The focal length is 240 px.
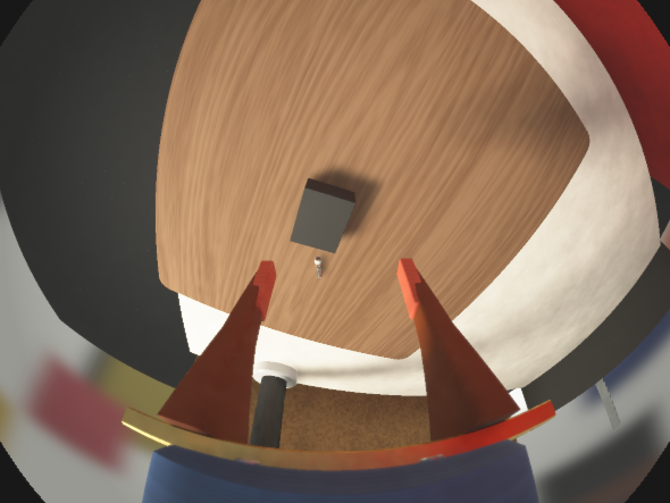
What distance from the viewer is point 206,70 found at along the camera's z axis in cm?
14.1

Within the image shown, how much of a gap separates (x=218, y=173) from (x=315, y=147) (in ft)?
0.31

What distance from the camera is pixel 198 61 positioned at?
13.5 centimetres

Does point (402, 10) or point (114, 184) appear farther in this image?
point (114, 184)

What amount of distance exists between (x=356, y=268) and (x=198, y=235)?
18.1 centimetres

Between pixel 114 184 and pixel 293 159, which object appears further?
pixel 114 184

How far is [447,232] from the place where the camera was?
0.23 meters

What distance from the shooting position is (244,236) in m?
0.24

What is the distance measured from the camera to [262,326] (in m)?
0.34

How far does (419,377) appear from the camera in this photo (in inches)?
17.61

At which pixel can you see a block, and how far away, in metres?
[323, 216], 0.199 metres

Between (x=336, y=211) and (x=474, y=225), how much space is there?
0.15m

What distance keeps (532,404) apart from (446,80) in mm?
1043

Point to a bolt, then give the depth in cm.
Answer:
(318, 262), 24.9 cm

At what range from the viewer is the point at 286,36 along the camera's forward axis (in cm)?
12.9

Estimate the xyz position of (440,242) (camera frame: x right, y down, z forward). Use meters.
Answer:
(0.111, -0.009, 0.240)

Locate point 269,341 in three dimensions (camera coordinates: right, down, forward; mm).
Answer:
(-104, 144, 360)

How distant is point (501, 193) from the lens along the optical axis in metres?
0.20

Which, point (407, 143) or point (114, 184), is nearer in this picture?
point (407, 143)
